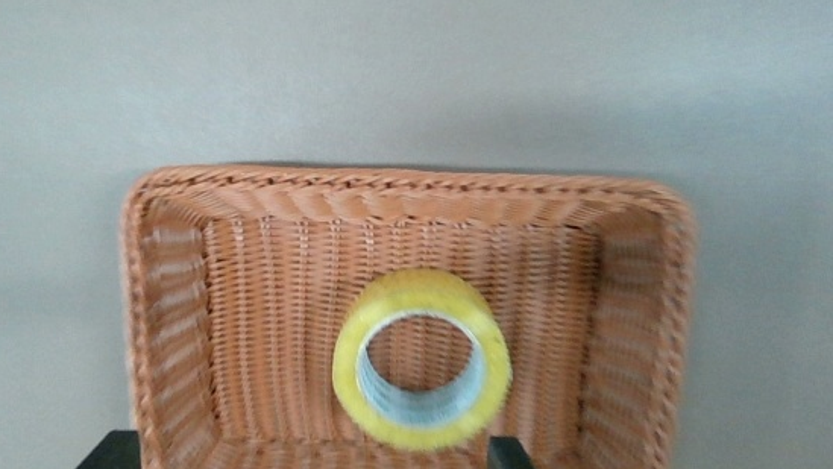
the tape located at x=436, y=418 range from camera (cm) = 39.4
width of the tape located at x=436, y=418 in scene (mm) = 111
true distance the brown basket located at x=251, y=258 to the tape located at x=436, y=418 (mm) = 169
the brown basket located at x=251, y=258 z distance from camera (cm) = 42.2
